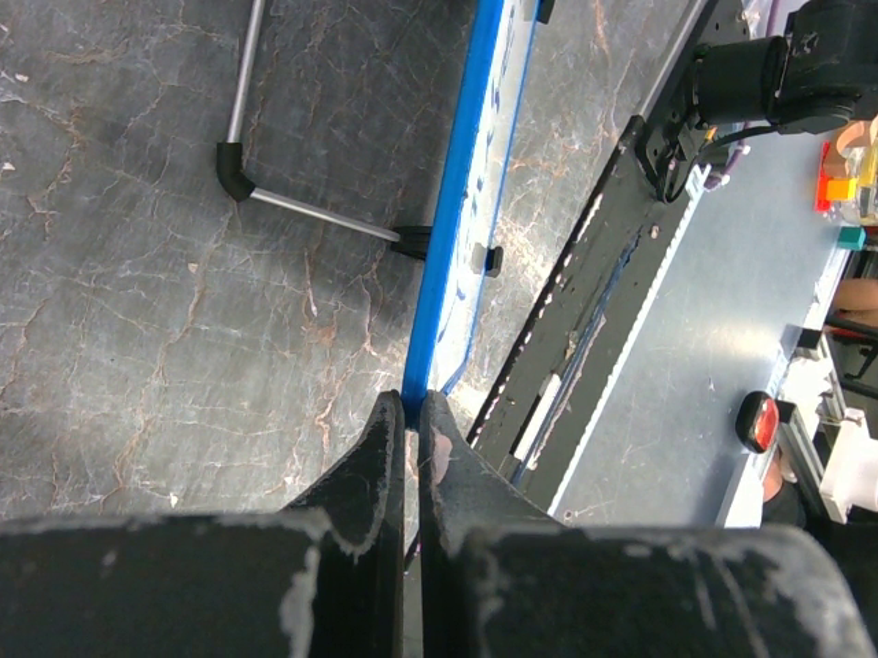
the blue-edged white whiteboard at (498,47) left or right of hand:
right
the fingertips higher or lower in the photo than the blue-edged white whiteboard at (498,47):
lower
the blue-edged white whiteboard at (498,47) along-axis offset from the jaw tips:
5.6 centimeters
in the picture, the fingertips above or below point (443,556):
above
